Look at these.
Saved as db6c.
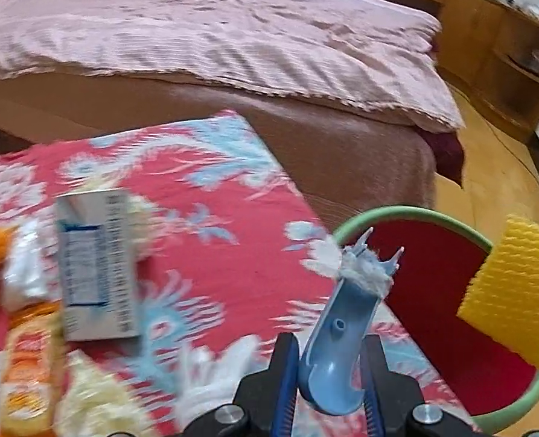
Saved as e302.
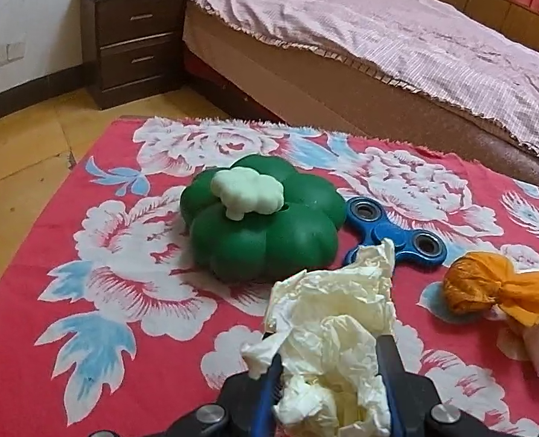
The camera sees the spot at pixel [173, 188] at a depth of 25 centimetres.
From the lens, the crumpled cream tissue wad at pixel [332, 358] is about 9 centimetres away.
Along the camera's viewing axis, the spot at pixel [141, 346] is 16 centimetres out.
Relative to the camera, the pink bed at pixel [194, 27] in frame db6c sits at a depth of 93 centimetres.
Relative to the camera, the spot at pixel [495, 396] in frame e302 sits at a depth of 15 centimetres.
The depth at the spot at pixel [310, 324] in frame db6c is 24 centimetres.
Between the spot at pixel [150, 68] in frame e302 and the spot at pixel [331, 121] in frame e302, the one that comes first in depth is the spot at pixel [331, 121] in frame e302.
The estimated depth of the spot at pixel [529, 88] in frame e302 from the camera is 88 centimetres.
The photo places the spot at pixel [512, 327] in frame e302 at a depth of 18 centimetres.
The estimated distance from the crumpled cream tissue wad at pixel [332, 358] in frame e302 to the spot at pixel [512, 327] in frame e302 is 15 centimetres.
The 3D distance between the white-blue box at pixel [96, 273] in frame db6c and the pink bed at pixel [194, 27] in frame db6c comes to 93 centimetres.
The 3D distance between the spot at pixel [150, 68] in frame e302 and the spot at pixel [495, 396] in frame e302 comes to 165 centimetres.
